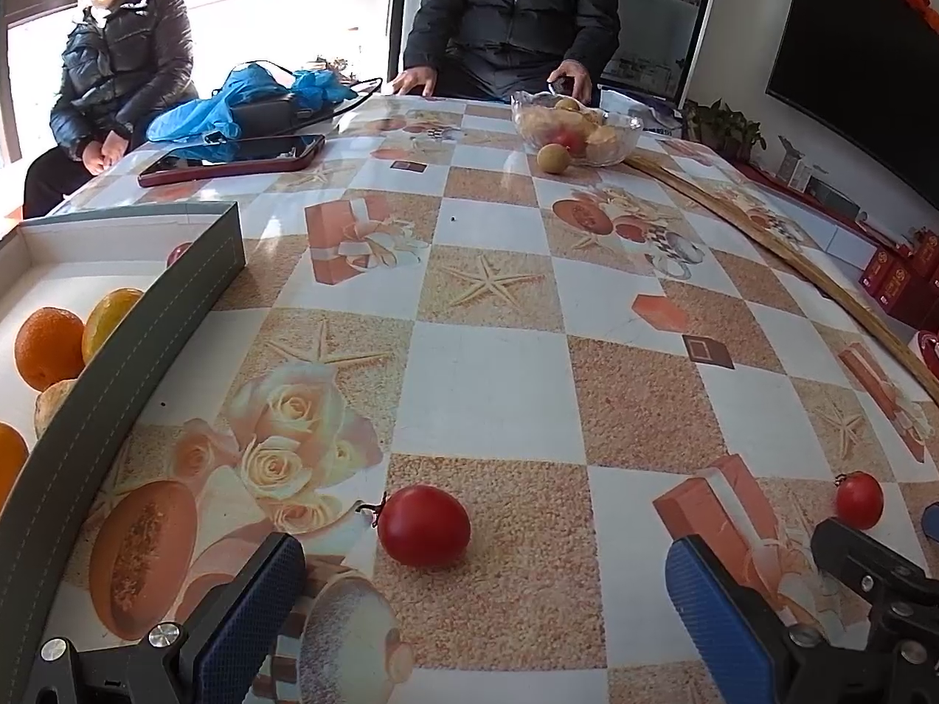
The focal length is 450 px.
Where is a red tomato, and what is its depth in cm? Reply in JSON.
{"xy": [423, 527], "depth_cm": 10.7}
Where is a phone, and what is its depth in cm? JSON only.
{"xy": [264, 154], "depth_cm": 28.9}
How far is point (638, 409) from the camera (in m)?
0.167
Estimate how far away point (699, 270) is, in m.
0.254
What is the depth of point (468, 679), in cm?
9.9
